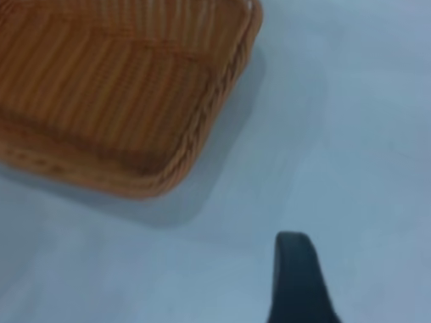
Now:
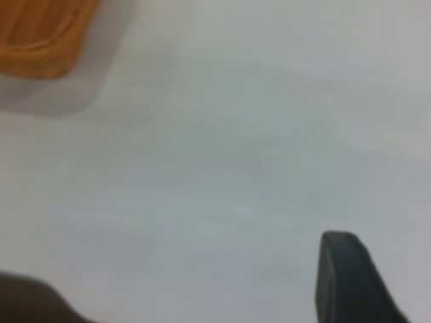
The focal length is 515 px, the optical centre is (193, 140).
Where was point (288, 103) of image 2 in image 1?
[424, 254]
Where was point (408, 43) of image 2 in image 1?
out of view
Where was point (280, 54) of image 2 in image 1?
[421, 186]
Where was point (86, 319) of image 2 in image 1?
out of view
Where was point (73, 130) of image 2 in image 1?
[173, 248]
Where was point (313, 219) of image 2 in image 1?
out of view
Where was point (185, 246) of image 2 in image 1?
out of view
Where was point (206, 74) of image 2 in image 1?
[328, 199]
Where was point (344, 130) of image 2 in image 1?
out of view
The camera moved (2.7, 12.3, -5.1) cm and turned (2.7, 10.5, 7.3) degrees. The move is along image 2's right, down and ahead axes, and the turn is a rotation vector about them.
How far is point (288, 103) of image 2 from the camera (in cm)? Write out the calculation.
Same point in image 1: (424, 254)
Lens distortion: small
With the camera's turn undone = (424, 254) rotated by (-2.7, -10.5, -7.3) degrees = (333, 249)
Parallax in y = 249 − 103 = 146 px
Pixels from centre = 249 − 140 = 109 px
Depth = (focal length × move down − pixels from centre × move ahead) ÷ parallax = (515 × 12.3 − 109 × (-5.1)) ÷ 146 = (6334.5 − (-555.9)) ÷ 146 = 6890.4 ÷ 146 = 47.2 cm
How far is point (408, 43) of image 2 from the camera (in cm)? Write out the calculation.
Same point in image 1: out of view, so can't triangulate
Depth ≈ 51.0 cm
